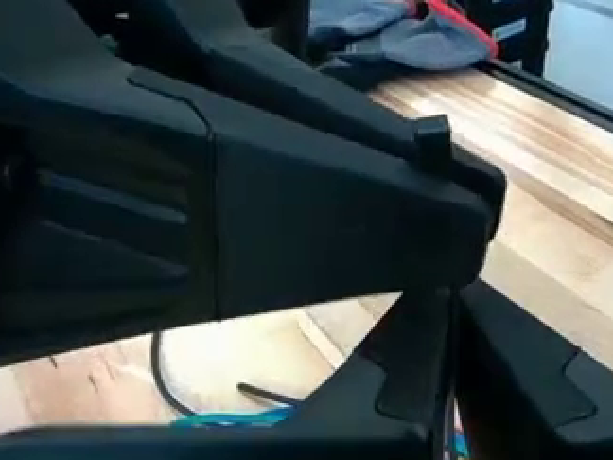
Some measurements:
- Now find how far point [313, 324] is from point [426, 211]. (Unit: millimeters)
- 161 millimetres.
- What's the camera's distance to point [313, 324]? (Unit: millimeters)
- 243 millimetres.
- From the camera's point of view, which is nearer: point [263, 353] or point [426, 211]?
- Point [426, 211].
- Which has more distance from the camera: point [65, 421] or point [430, 322]?
- Point [65, 421].
- How far away does point [481, 424] sit from the point where this was shot? (Unit: millimeters)
- 81 millimetres.
- Guess how far point [451, 233] is from the lens. (Unit: millimeters)
- 89 millimetres.
- Estimate, in the real 3D scene, the distance from point [481, 424] to point [430, 322]. (Unit: millimeters)
- 15 millimetres.
